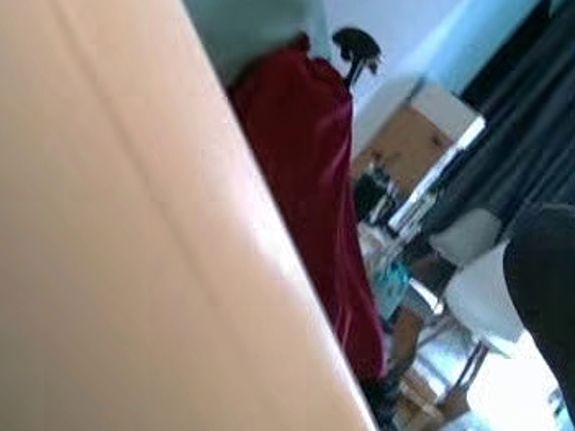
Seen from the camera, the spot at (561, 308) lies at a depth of 3 inches.
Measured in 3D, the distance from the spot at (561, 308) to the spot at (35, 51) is 3 inches.
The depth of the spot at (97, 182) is 2 inches.
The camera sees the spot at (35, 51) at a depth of 2 inches.
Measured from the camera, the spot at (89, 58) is 2 inches away.
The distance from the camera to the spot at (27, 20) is 2 inches.
